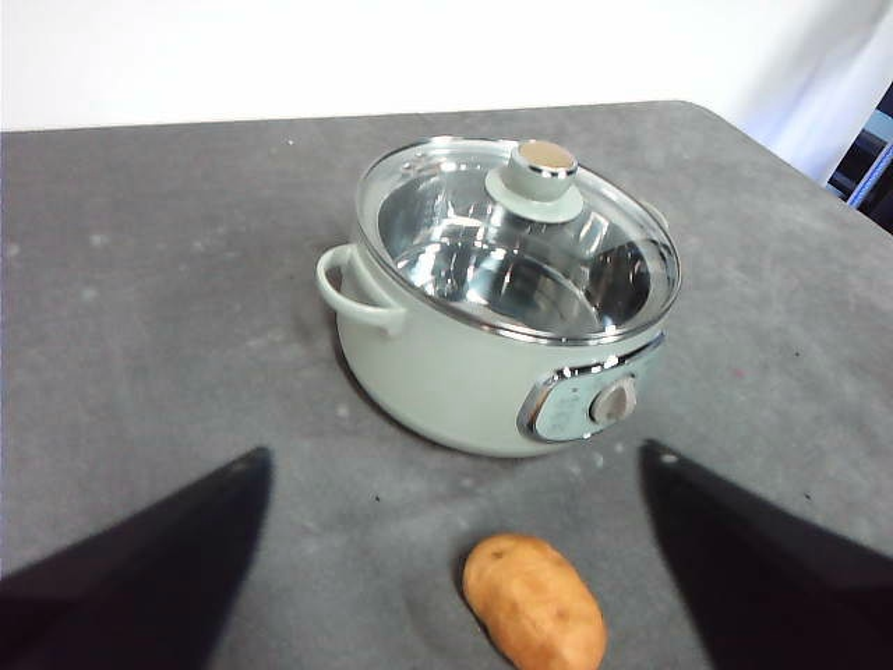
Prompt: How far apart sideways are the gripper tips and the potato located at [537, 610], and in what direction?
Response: Right: 4.4 centimetres

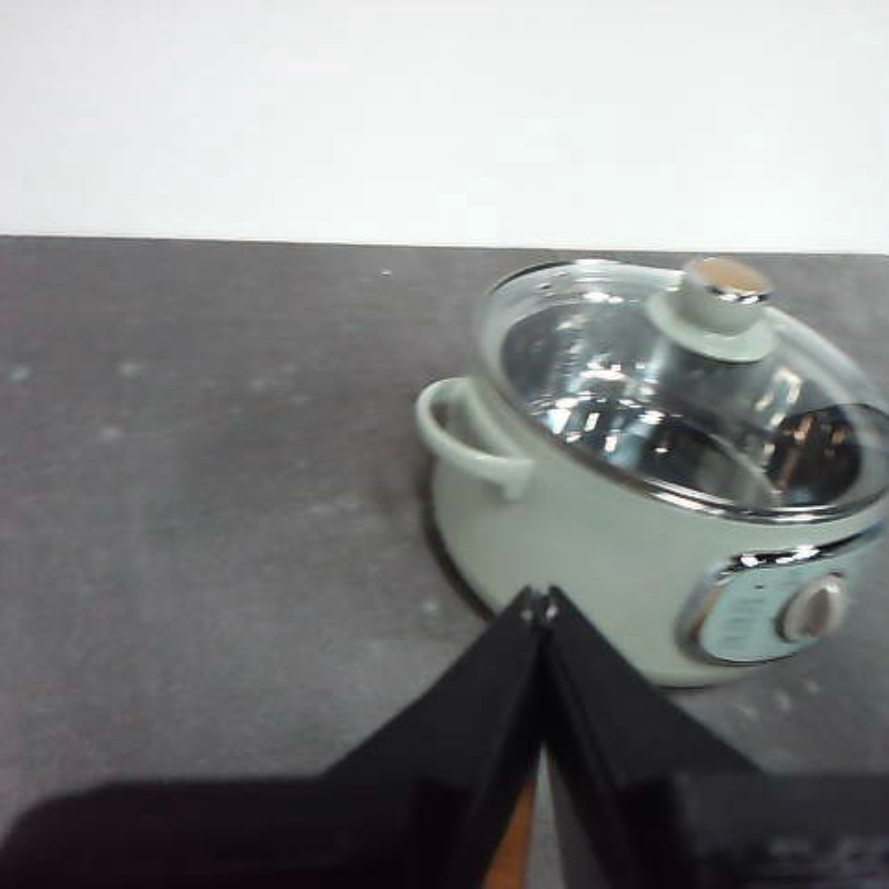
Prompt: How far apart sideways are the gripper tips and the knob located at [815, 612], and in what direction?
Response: Right: 12.8 centimetres

